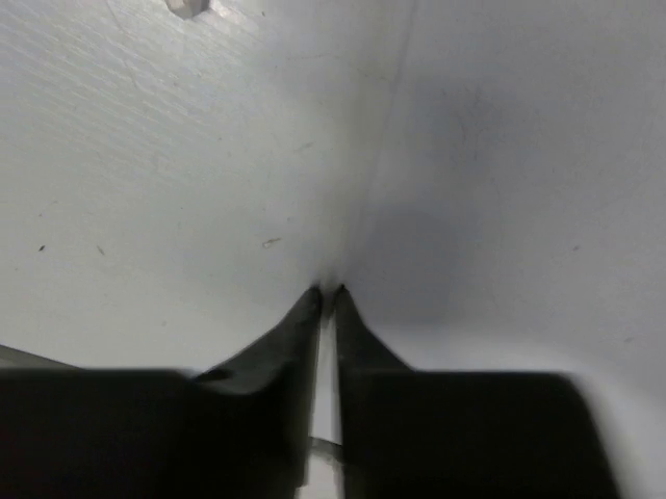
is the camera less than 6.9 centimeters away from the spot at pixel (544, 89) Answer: no
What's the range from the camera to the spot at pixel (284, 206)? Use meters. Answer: 0.122 meters
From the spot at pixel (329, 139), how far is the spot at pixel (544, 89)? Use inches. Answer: 2.2 inches
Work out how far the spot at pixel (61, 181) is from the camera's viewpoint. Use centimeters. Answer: 11.8 centimeters
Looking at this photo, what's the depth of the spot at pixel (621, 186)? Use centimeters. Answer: 11.6 centimeters
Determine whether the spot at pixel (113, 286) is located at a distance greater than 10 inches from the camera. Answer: no
